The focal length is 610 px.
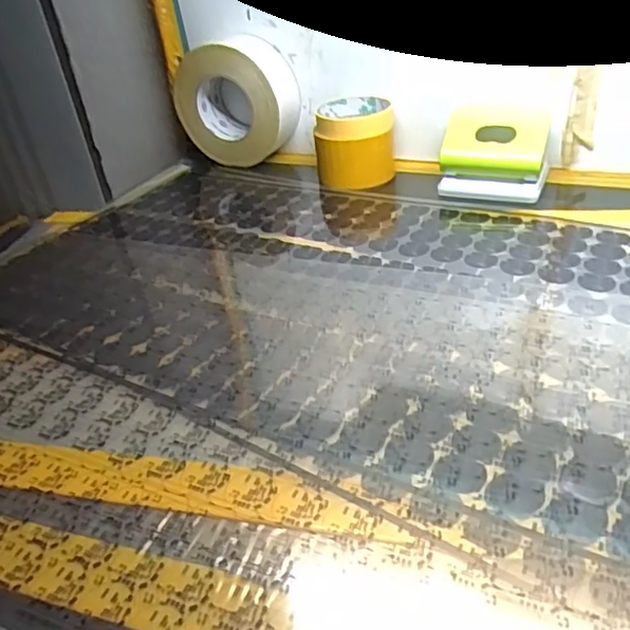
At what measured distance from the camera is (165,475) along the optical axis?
0.35m

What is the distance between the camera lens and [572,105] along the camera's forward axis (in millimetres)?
604

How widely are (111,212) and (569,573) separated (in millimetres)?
570

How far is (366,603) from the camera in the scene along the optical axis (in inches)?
10.63

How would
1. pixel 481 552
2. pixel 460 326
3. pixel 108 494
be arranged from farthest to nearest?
1. pixel 460 326
2. pixel 108 494
3. pixel 481 552

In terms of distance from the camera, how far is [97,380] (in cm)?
42.7

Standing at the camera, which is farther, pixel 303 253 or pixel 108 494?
pixel 303 253

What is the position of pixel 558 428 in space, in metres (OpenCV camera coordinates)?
(0.138, 0.064, 0.343)

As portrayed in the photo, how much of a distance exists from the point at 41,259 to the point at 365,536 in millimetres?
433

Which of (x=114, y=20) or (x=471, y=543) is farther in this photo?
(x=114, y=20)

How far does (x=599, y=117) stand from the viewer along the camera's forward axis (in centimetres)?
62.5

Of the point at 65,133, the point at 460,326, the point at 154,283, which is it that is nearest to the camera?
the point at 460,326

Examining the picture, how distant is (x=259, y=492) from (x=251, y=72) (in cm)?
51.5

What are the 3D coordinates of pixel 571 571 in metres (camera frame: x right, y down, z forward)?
(0.115, 0.115, 0.271)

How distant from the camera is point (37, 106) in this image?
42.53 inches

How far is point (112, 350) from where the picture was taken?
1.485 feet

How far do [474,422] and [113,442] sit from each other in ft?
0.72

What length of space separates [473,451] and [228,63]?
1.769 feet

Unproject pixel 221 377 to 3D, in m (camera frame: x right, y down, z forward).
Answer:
(-0.064, 0.043, 0.412)

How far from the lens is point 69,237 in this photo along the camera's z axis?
626 millimetres

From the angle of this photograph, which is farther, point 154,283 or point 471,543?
point 154,283

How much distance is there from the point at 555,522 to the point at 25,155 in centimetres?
112.7

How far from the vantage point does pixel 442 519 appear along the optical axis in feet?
0.99
